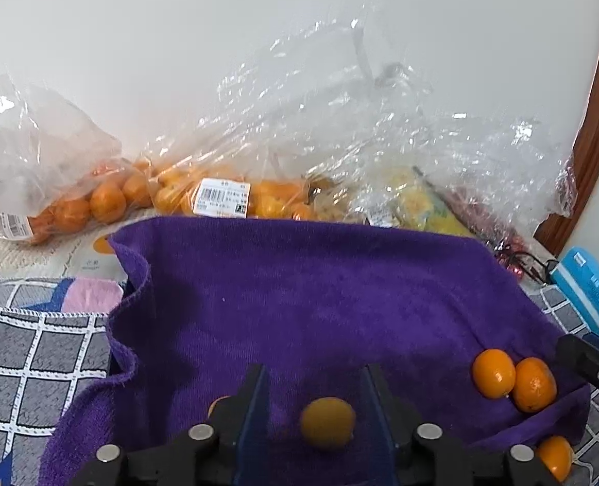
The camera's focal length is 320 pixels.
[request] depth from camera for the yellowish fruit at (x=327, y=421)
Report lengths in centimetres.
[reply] About 12.8 centimetres.
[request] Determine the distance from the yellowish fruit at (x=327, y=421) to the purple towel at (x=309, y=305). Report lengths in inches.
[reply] Roughly 4.1 inches in a straight line.
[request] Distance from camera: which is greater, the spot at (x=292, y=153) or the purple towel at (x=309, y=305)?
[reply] The spot at (x=292, y=153) is deeper.
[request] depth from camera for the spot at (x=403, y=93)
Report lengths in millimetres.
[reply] Estimated at 349 millimetres.
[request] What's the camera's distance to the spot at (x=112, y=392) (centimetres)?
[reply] Roughly 11.0 centimetres from the viewpoint.
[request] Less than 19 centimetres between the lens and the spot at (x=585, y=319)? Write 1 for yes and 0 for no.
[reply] 0
